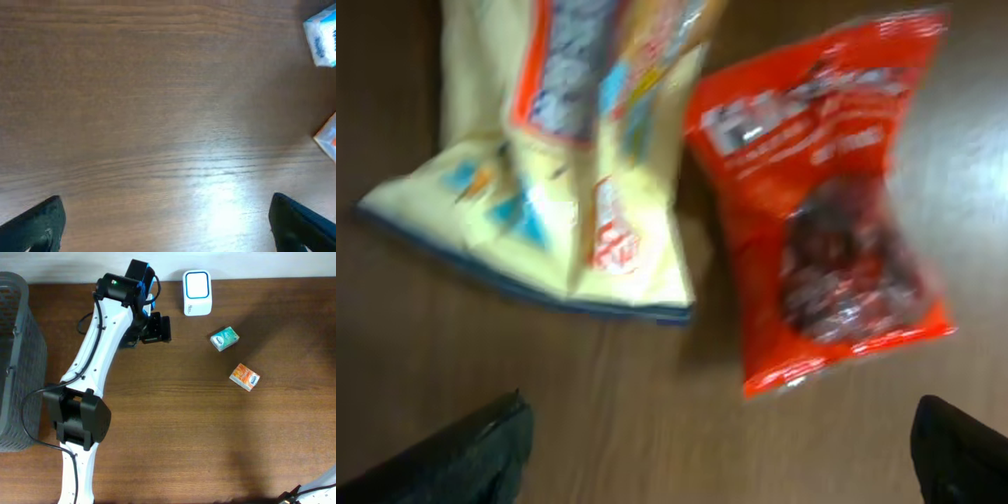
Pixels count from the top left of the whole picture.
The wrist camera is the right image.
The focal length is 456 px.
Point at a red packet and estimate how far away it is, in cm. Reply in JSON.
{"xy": [828, 210], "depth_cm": 18.3}
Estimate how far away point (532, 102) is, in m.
0.173
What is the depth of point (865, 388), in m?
0.238
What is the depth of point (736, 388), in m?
0.231
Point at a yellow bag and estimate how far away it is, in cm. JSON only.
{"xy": [556, 155], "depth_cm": 17.5}
